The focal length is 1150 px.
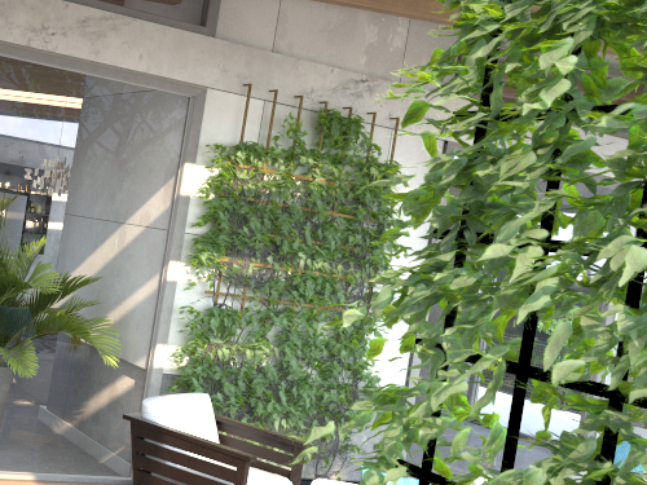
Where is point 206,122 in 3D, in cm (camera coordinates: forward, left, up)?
(753, 77, 79)

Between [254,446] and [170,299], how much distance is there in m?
1.25

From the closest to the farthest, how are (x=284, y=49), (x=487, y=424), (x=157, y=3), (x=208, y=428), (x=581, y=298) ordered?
(x=581, y=298) < (x=487, y=424) < (x=208, y=428) < (x=157, y=3) < (x=284, y=49)

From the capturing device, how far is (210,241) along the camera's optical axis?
24.2 ft

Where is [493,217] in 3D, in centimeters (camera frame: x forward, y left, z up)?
(188, -27, 4)

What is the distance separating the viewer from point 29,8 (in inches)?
268

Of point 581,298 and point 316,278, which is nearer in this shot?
point 581,298

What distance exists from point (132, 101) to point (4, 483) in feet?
8.26

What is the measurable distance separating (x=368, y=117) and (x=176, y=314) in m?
1.97

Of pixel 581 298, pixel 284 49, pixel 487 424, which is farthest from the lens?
pixel 284 49

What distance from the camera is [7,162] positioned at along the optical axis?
6859mm

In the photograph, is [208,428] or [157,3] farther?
[157,3]

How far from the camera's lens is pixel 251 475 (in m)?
6.36

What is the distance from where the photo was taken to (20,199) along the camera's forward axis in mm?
6921

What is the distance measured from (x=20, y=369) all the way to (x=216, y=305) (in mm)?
1347

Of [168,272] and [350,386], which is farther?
[350,386]

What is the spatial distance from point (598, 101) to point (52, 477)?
19.4 feet

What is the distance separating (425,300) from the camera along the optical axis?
2.03m

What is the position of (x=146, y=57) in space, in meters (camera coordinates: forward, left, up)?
(7.23, 1.12, 1.18)

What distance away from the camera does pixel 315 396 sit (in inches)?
312

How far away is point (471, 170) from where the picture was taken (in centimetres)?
195

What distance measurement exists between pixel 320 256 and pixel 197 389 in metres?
1.26

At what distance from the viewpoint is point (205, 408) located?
22.0 feet
